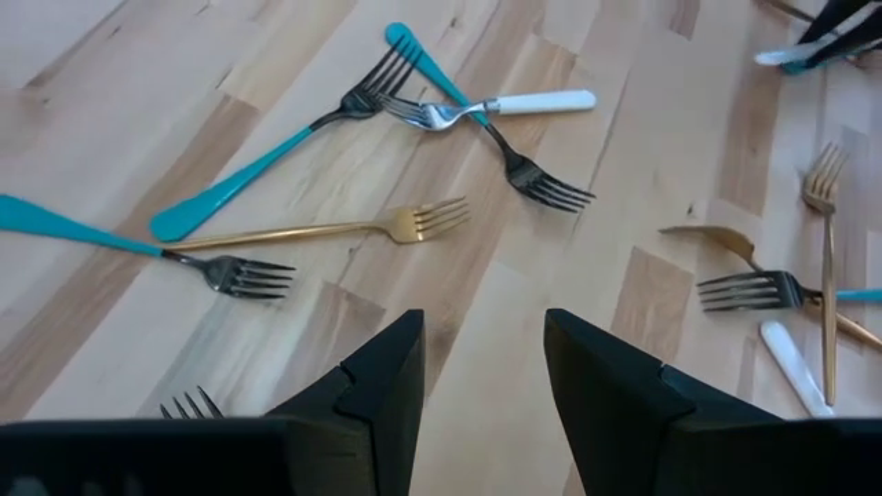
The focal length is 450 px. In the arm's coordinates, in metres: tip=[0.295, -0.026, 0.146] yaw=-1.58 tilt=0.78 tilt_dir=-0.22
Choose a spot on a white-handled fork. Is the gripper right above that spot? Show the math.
White-handled fork: at (531, 102)
Going straight down, the gripper lands at: (410, 394)
Offset right in the image ~ 0.081 m
Offset up in the image ~ 0.206 m
Image right, in the arm's axes = (cos(yaw), sin(yaw)) = (cos(-1.58), sin(-1.58)) = (-0.009, -1.000)
Image up, in the arm's axes = (-sin(yaw), cos(yaw)) = (1.000, -0.009)
Move = offset right * image right + offset up * image up = 0.081 * (-0.009, -1.000) + 0.206 * (1.000, -0.009) = (0.205, -0.083) m
New position = tip + move = (0.295, -0.026) + (0.205, -0.083) = (0.500, -0.109) m
Distance to move = sqrt(0.205**2 + (-0.083)**2) = 0.221 m
Lined up (within 0.02 m)? 0.221 >= 0.02, so no
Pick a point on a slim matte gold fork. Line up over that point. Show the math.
Slim matte gold fork: at (331, 226)
Going straight down, the gripper lands at: (410, 394)
Offset right in the image ~ -0.052 m
Offset up in the image ~ 0.098 m
Image right, in the arm's axes = (cos(yaw), sin(yaw)) = (cos(-1.58), sin(-1.58)) = (-0.009, -1.000)
Image up, in the arm's axes = (-sin(yaw), cos(yaw)) = (1.000, -0.009)
Move = offset right * image right + offset up * image up = -0.052 * (-0.009, -1.000) + 0.098 * (1.000, -0.009) = (0.098, 0.051) m
New position = tip + move = (0.295, -0.026) + (0.098, 0.051) = (0.393, 0.025) m
Distance to move = sqrt(0.098**2 + 0.051**2) = 0.110 m
Lined up already (within 0.02 m)? 0.110 >= 0.02, so no
